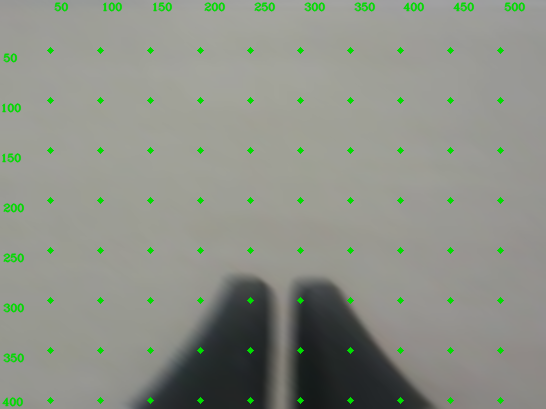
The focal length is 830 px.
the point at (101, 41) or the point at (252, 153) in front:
point at (252, 153)
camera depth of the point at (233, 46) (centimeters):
64.1
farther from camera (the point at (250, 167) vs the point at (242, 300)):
point at (250, 167)
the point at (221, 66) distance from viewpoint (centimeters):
61.2
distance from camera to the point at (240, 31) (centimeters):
66.4
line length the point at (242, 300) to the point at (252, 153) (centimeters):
40.0
